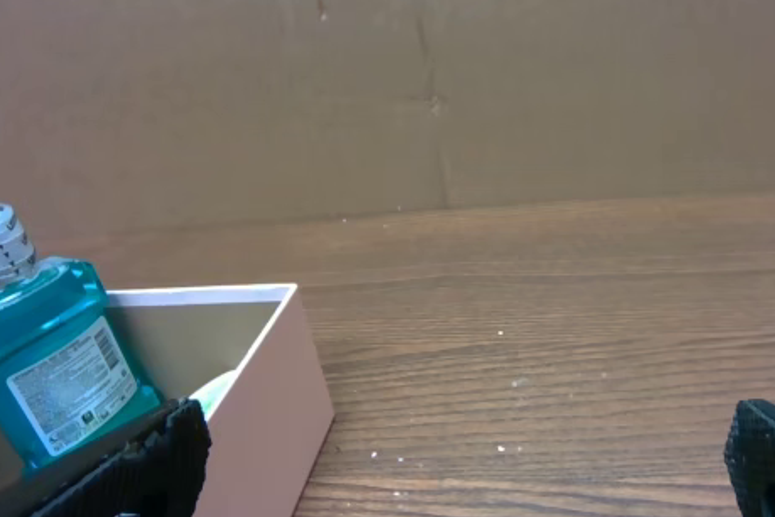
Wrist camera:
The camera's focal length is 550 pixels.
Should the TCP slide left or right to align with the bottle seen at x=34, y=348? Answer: Left.
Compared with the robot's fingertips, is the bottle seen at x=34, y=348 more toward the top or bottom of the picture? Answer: Top.
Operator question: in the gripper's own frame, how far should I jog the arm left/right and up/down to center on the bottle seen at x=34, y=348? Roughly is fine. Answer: Left by 0.22 meters / down by 0.10 meters.
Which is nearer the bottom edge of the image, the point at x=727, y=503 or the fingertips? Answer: The point at x=727, y=503.
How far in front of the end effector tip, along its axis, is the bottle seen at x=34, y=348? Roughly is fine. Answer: About 0.16 meters.
